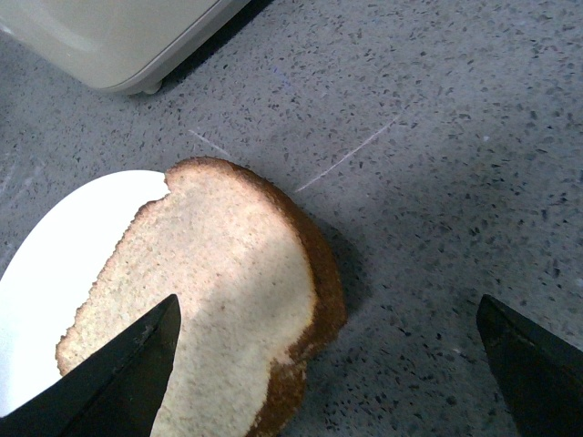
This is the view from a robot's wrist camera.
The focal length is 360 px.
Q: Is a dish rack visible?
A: No
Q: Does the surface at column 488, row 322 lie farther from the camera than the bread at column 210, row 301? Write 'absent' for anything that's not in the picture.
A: No
